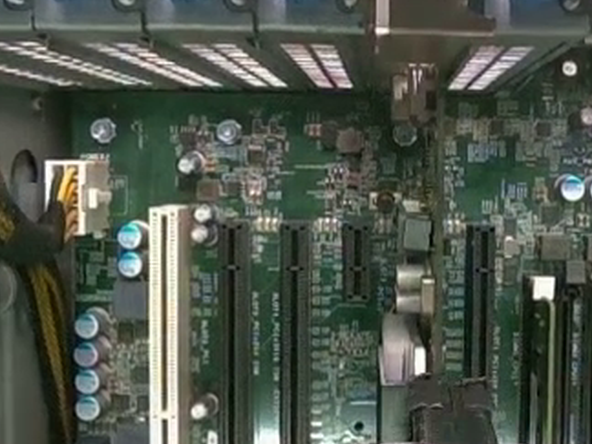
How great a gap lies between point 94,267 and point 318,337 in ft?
0.259

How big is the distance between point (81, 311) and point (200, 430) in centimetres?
5.6

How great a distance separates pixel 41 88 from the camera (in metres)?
0.234

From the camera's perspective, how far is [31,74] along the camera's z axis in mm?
206

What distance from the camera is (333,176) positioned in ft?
0.795

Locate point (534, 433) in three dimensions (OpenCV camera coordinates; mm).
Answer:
(80, 72, 236)

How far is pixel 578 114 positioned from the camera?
0.228 metres

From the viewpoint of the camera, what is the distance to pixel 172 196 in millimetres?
250

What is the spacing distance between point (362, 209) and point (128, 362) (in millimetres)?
94

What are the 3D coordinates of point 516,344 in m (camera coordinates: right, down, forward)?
(0.074, 0.042, 0.237)

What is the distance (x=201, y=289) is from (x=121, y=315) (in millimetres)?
27

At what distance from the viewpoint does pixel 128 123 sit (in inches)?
9.84

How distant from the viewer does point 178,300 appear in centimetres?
23.9

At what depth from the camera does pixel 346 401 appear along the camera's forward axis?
9.70 inches

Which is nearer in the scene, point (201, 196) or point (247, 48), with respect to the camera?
point (247, 48)

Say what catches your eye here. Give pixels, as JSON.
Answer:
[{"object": "card", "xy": [421, 348]}]

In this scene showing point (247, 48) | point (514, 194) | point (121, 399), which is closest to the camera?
point (247, 48)

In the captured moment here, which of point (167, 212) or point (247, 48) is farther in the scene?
point (167, 212)
